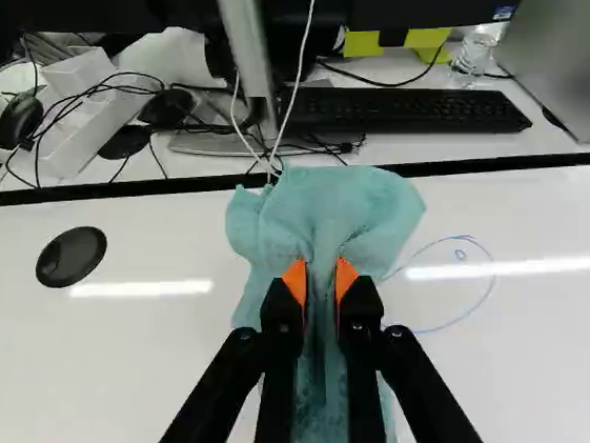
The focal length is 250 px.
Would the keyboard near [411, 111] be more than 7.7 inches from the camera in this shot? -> yes
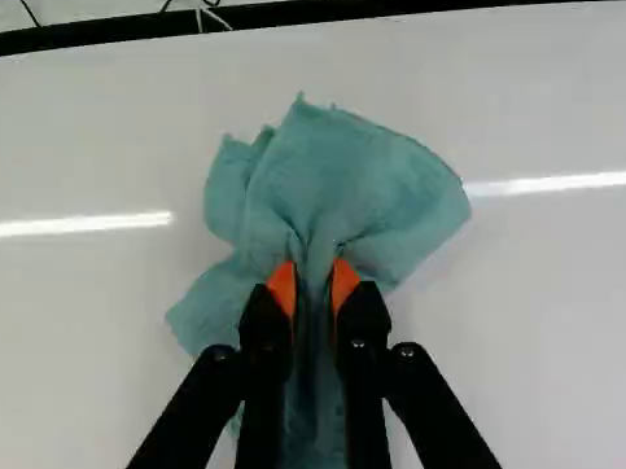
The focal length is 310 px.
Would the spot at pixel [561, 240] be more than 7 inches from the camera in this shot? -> yes
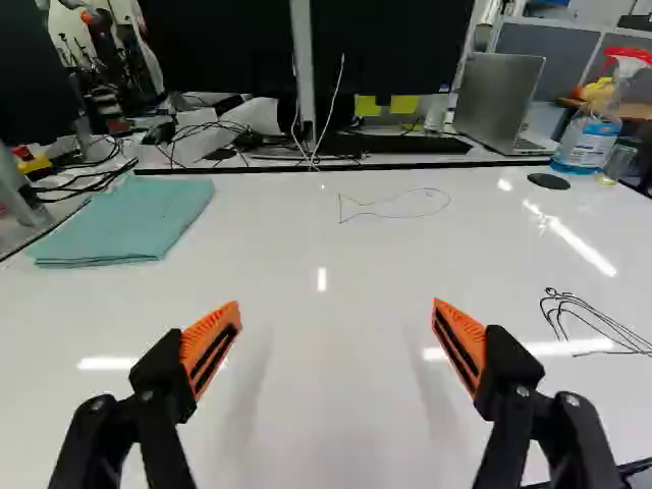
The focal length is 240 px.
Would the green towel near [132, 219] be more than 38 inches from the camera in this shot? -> no
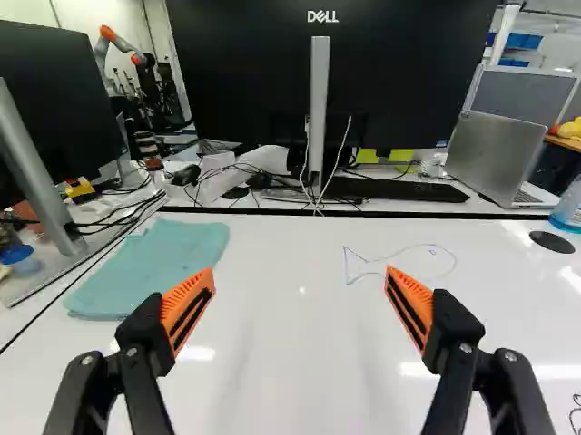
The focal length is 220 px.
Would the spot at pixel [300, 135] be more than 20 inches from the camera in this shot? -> yes
